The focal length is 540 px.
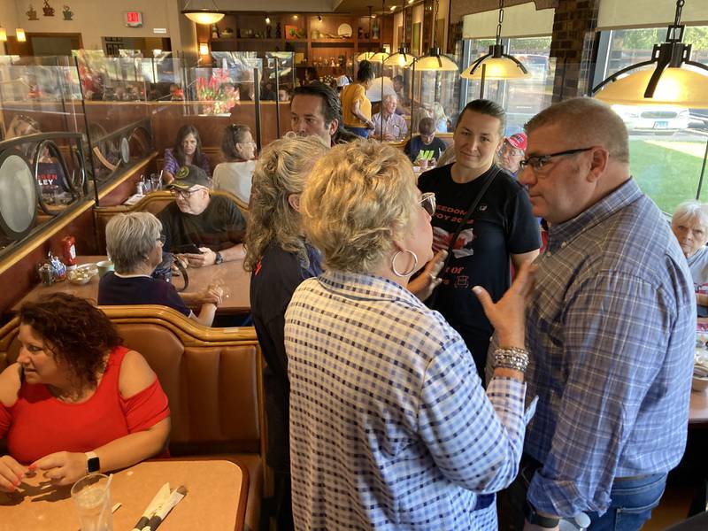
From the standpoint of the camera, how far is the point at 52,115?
4.43 metres

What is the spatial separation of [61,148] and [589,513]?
386cm

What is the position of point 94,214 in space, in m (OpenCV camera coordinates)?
(-1.75, -0.34, 3.62)

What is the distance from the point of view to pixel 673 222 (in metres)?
2.71

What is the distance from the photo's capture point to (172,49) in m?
11.9

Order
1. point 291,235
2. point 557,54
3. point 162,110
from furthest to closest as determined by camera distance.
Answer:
point 162,110, point 557,54, point 291,235

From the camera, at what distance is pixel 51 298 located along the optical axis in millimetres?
1562

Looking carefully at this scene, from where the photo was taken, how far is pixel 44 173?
10.4ft

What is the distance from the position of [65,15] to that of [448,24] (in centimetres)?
835

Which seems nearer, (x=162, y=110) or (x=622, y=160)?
(x=622, y=160)

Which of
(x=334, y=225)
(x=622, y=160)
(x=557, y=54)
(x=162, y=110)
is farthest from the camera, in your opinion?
(x=162, y=110)

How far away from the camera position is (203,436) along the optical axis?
1.94 meters

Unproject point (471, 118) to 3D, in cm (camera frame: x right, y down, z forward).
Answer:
(44, -55, 202)

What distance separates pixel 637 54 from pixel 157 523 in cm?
409

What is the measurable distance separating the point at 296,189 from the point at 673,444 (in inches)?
41.4

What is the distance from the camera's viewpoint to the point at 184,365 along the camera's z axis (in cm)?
186

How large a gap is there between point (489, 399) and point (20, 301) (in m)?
2.41

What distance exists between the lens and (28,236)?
110 inches

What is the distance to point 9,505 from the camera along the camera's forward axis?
132 cm

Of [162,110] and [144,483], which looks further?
[162,110]

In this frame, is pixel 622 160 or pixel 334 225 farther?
pixel 622 160

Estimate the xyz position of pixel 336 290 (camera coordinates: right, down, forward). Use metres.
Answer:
(-0.03, 0.04, 0.95)

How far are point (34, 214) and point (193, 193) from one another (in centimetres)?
82
